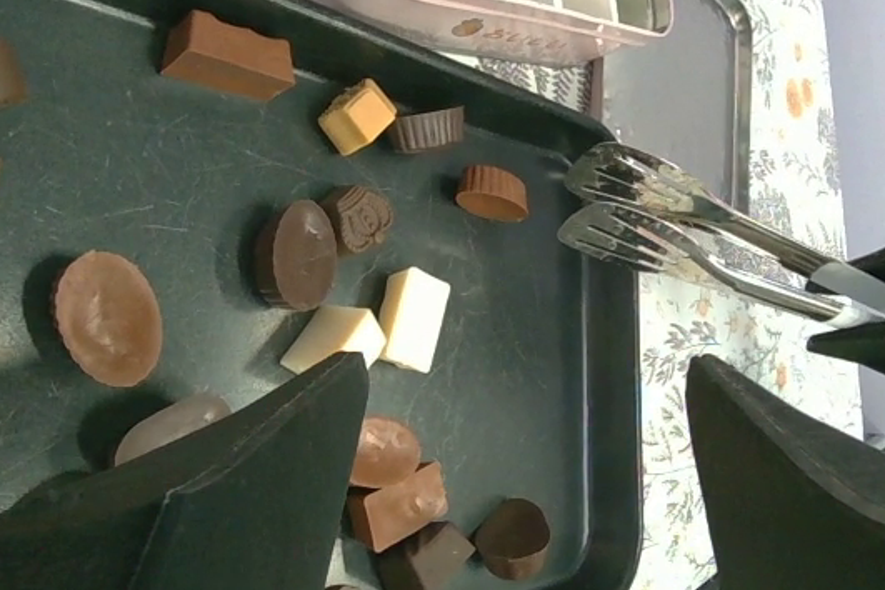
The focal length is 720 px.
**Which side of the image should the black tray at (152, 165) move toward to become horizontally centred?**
Right.

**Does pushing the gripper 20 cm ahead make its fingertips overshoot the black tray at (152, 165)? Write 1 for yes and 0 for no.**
1

